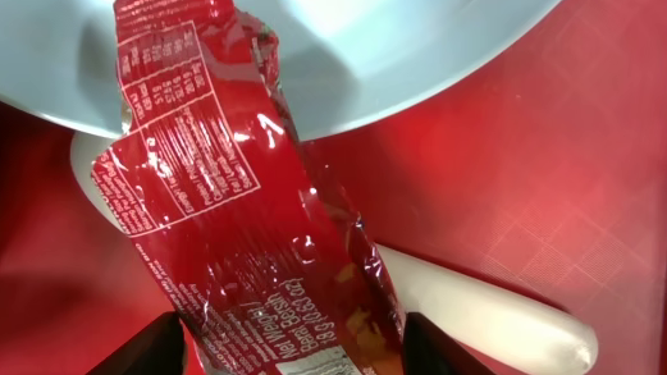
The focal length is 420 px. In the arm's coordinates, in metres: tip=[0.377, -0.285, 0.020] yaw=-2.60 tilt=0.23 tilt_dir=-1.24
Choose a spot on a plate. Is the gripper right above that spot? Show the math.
Plate: pixel (391, 23)
Going straight down, the gripper lands at: (292, 334)
Offset right in the picture ≈ 0.023 m
Offset up in the picture ≈ 0.070 m
Picture right, in the arm's axes = (cos(yaw), sin(yaw)) = (cos(-2.60), sin(-2.60)) = (-0.857, -0.516)
Picture up, in the arm's axes = (-sin(yaw), cos(yaw)) = (0.516, -0.857)
Move = offset right × picture right + offset up × picture up = 0.023 × (-0.857, -0.516) + 0.070 × (0.516, -0.857) = (0.016, -0.072) m
Goal = tip + move = (0.377, -0.285) + (0.016, -0.072) = (0.393, -0.357) m
Length of the move = √(0.016² + (-0.072)²) = 0.074 m
Lined up (within 0.02 m)? 0.074 ≥ 0.02, so no
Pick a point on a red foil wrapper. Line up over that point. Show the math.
Red foil wrapper: pixel (240, 222)
Going straight down, the gripper lands at: (292, 334)
Offset right in the picture ≈ -0.011 m
Offset up in the picture ≈ 0.031 m
Picture right, in the arm's axes = (cos(yaw), sin(yaw)) = (cos(-2.60), sin(-2.60)) = (-0.857, -0.516)
Picture up, in the arm's axes = (-sin(yaw), cos(yaw)) = (0.516, -0.857)
Move = offset right × picture right + offset up × picture up = -0.011 × (-0.857, -0.516) + 0.031 × (0.516, -0.857) = (0.025, -0.021) m
Goal = tip + move = (0.377, -0.285) + (0.025, -0.021) = (0.402, -0.306) m
Length of the move = √(0.025² + (-0.021)²) = 0.033 m
Lined up before moving (within 0.02 m)? 0.033 ≥ 0.02, so no
